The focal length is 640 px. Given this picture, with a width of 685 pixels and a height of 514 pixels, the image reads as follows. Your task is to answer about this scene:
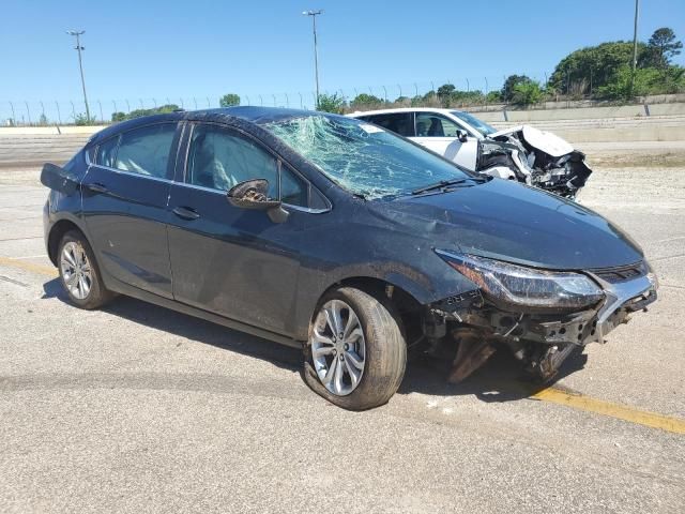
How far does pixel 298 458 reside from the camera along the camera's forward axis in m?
3.15

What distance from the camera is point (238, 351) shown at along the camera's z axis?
15.0 feet

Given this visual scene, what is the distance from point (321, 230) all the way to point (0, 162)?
32403 millimetres

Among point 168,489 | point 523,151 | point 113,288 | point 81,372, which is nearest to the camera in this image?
point 168,489

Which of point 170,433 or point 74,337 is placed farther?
point 74,337

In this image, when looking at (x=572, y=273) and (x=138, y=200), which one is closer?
(x=572, y=273)

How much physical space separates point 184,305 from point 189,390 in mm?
799

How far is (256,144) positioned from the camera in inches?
163

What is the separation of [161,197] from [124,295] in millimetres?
1321

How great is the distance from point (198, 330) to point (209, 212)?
1249 mm

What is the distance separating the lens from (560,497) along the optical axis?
277 centimetres

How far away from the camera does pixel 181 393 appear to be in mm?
3918

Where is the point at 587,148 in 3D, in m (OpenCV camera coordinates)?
(9.47, -4.20, 24.83)

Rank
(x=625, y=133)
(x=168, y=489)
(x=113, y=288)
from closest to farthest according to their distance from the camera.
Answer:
(x=168, y=489), (x=113, y=288), (x=625, y=133)

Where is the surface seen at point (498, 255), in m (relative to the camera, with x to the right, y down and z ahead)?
(0.79, -0.01, 3.25)

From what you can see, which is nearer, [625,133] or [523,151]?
[523,151]

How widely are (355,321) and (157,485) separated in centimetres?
131

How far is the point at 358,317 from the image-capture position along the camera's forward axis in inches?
139

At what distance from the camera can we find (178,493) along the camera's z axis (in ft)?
9.50

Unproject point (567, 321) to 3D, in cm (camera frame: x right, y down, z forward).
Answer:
(111, 32, 317)

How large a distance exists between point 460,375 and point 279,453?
1.13 metres

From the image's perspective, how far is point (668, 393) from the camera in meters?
3.74

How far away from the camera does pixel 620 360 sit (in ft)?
14.0
